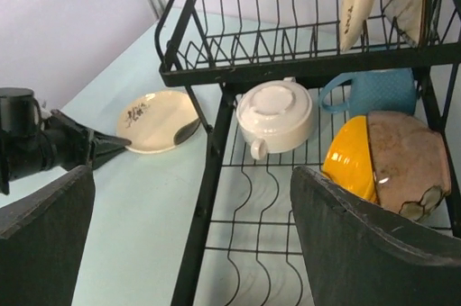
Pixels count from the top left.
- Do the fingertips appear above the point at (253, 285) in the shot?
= Yes
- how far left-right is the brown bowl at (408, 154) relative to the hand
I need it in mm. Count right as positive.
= 206
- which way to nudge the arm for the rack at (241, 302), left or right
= right
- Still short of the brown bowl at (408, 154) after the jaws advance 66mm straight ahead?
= Yes
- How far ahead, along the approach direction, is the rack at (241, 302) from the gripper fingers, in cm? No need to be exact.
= 4
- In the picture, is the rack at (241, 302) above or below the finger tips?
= Below
